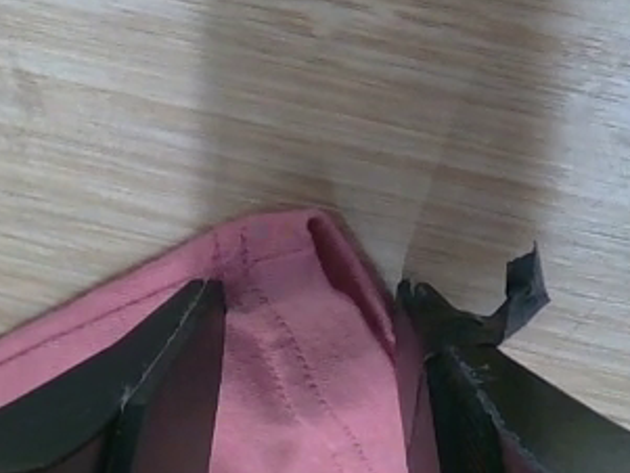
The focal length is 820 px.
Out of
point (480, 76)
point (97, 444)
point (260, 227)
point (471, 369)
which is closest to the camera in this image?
point (97, 444)

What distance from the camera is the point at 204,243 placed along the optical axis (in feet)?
0.496

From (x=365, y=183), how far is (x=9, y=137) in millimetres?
64

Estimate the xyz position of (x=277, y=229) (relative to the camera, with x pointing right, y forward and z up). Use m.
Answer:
(-0.007, 0.146, 0.001)

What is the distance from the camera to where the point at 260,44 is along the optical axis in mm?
129

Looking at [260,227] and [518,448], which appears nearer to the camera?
[518,448]

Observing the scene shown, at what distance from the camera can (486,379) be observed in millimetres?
99

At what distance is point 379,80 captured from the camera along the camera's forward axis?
129 mm

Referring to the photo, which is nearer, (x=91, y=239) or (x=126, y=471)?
(x=126, y=471)

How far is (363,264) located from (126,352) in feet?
0.178

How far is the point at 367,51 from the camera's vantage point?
127 mm

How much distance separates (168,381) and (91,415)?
0.048 ft

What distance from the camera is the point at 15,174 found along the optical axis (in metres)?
0.151

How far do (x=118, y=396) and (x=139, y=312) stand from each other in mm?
72

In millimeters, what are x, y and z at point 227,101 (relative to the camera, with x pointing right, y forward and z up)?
(-15, 135, 22)

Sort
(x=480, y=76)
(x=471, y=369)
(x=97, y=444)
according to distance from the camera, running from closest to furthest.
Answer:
(x=97, y=444), (x=471, y=369), (x=480, y=76)

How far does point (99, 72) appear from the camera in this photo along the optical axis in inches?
5.37

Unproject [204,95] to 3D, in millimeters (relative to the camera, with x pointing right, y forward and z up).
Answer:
(-18, 135, 24)

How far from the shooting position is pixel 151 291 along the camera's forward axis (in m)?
0.159

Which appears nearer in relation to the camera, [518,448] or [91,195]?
[518,448]

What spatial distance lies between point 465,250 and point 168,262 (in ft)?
0.180

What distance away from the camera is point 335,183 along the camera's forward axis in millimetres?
140
